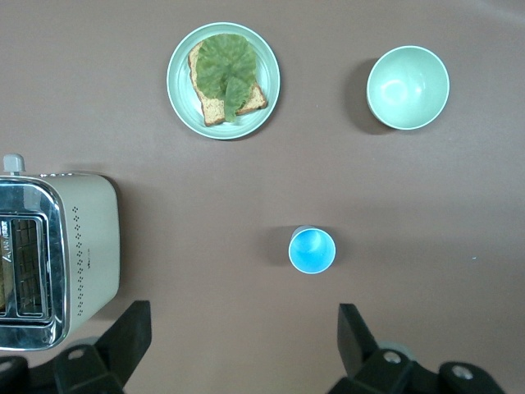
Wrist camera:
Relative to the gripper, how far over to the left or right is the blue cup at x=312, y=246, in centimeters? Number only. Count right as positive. +9.9
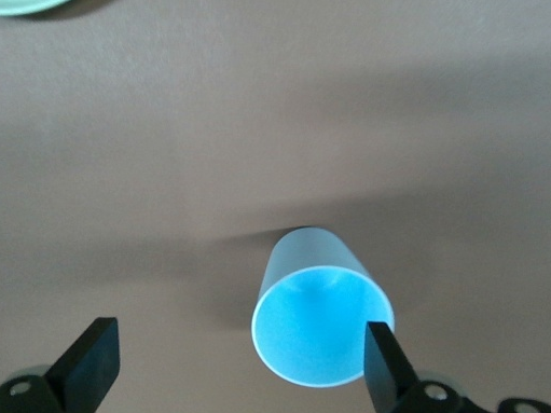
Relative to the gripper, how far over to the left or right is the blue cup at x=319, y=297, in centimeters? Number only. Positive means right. +4.8
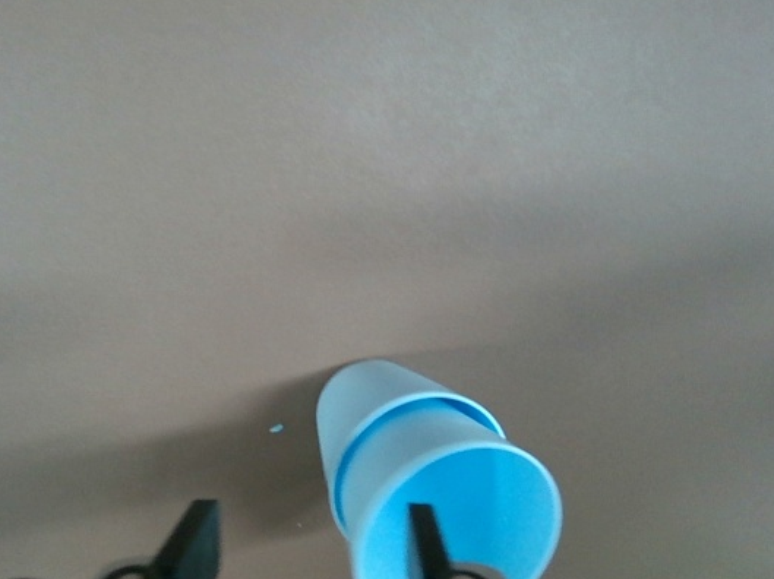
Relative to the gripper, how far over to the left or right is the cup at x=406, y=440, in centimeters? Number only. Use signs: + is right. +3.1
